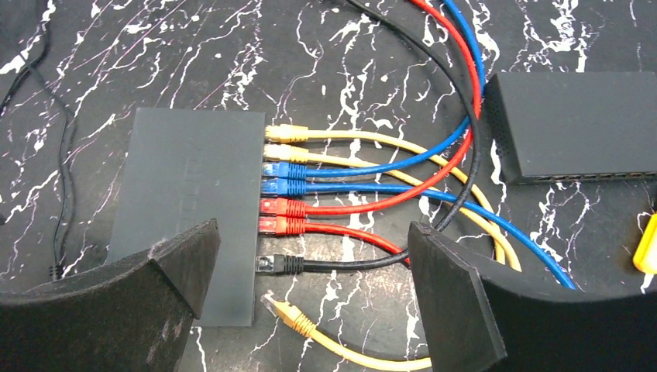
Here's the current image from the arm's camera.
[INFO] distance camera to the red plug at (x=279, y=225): 24.9 cm.
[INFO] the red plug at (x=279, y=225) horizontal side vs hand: Left.
